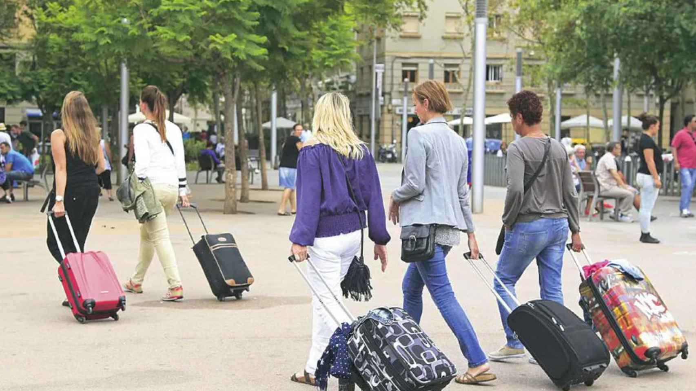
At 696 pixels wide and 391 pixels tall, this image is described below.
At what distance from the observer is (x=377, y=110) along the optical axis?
173ft

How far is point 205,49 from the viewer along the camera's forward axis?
19156 mm

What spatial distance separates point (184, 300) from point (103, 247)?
15.3 feet

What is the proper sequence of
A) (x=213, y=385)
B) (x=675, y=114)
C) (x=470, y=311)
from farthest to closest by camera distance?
(x=675, y=114) > (x=470, y=311) > (x=213, y=385)

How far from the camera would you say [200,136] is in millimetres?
59219

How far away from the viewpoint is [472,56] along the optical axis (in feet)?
157

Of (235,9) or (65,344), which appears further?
(235,9)

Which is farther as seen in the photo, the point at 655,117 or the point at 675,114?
the point at 675,114

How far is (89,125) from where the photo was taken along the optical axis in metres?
9.29

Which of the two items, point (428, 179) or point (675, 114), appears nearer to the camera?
point (428, 179)

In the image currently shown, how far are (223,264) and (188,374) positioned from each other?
298 cm

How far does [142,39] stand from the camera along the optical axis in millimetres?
19094

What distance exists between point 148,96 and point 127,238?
6.17 m

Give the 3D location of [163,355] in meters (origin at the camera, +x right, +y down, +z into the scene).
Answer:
(-1.22, 1.06, 7.48)

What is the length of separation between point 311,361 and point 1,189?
760 inches

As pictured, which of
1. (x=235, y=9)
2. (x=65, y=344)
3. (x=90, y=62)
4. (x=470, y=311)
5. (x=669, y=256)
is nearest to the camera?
(x=65, y=344)

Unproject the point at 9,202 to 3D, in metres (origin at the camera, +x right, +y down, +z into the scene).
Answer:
(-6.90, 0.15, 23.12)

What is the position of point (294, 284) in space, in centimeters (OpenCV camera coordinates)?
(-52, 87, 1104)

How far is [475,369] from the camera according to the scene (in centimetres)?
662

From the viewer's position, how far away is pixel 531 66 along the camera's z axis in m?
60.0

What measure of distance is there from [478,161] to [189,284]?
11.0 meters

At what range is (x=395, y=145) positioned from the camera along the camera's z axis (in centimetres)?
6625

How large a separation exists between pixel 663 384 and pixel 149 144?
486 centimetres
